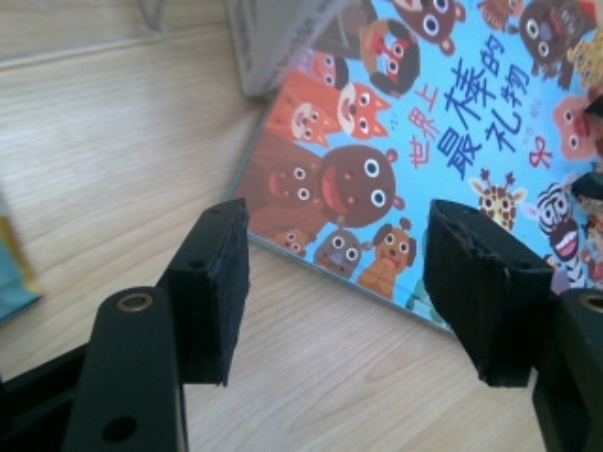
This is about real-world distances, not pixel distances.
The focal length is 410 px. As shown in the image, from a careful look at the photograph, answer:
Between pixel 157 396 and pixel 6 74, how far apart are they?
173 mm

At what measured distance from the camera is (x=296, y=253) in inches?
7.56

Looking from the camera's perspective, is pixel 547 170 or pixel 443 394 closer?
pixel 443 394

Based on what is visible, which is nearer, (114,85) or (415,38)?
(114,85)

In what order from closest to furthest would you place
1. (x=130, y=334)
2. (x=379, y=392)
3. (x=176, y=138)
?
(x=130, y=334) → (x=176, y=138) → (x=379, y=392)

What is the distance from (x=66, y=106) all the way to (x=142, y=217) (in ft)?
0.184

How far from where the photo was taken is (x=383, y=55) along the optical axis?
0.728 ft

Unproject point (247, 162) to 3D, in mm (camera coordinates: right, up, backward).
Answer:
(-24, 29, -185)

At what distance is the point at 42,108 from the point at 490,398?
29.9 cm

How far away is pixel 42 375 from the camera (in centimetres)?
6.4

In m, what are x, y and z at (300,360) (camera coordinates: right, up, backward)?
(-0.001, -0.069, -0.210)

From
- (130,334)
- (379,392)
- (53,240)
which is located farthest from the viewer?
(379,392)

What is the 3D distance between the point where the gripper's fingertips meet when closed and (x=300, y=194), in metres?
0.085

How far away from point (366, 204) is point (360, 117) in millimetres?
45

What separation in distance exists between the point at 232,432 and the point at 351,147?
0.150 m

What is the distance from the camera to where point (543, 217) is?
0.888 feet

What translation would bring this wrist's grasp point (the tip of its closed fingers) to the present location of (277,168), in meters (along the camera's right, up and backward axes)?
(-0.020, 0.029, -0.079)

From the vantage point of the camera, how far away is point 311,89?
201 millimetres

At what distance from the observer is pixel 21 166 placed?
164 millimetres

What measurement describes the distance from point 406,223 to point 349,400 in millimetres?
101

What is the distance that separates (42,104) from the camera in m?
0.168

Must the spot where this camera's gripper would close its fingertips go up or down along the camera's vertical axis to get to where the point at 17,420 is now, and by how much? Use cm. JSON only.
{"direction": "down", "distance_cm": 2.7}

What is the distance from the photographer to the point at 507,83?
26.5cm

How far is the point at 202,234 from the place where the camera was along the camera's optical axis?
88 millimetres

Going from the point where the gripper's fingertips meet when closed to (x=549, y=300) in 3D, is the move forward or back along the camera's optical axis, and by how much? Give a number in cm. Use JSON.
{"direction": "back", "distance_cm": 3.9}

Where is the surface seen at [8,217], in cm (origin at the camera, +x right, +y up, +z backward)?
(-11.7, 0.3, -16.1)

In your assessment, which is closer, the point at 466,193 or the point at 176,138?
the point at 176,138
